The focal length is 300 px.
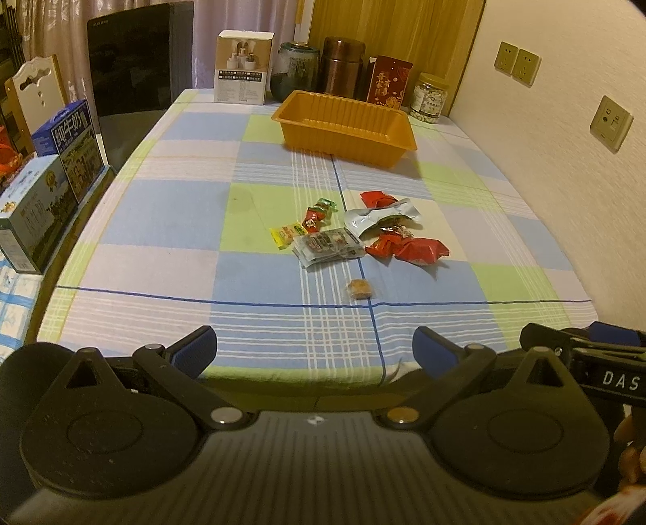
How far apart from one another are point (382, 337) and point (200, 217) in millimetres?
283

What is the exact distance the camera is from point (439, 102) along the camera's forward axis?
2.495 feet

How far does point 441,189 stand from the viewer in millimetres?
547

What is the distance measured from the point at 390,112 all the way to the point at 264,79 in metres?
0.32

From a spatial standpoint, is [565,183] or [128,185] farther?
[565,183]

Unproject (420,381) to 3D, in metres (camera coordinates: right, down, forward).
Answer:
(0.118, 0.141, 0.305)

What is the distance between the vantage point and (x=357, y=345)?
0.30 meters

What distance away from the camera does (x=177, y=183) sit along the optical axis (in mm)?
439

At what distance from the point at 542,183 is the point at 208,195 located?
2.285 feet

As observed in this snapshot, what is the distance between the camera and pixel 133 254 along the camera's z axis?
332mm

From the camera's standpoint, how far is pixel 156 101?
81.2 cm

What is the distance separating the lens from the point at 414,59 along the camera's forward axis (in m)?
0.74

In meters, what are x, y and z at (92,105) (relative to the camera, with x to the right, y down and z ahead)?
(-0.775, -0.520, 0.735)

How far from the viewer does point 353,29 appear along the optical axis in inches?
26.50

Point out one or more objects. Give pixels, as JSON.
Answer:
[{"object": "orange tray", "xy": [347, 129]}]

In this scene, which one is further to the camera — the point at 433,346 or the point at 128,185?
the point at 128,185

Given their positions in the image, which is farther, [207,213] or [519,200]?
[519,200]

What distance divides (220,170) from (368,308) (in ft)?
1.09
